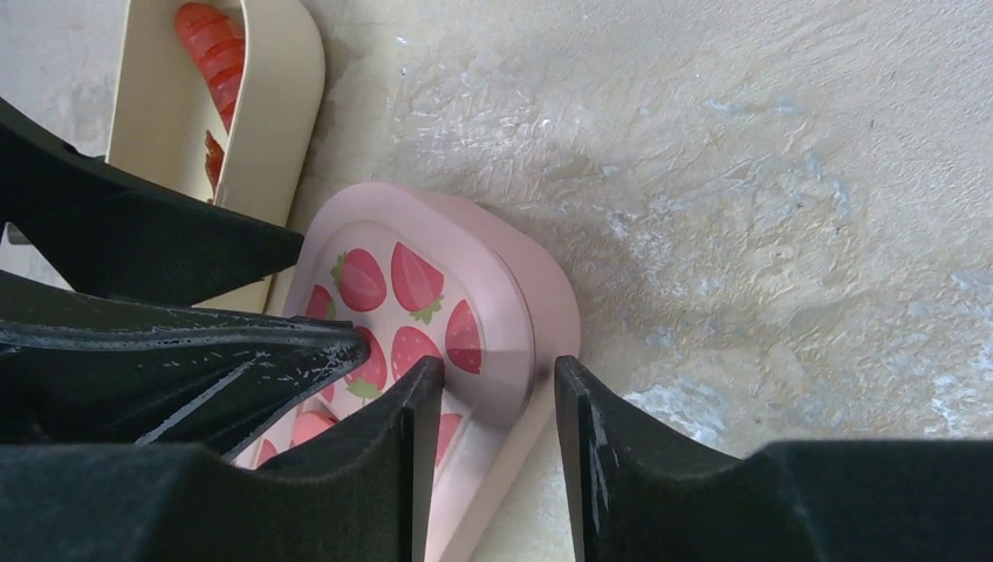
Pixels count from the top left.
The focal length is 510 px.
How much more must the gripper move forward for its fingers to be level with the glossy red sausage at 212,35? 6.4 in along the approach axis.
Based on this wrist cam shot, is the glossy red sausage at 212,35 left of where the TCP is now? yes
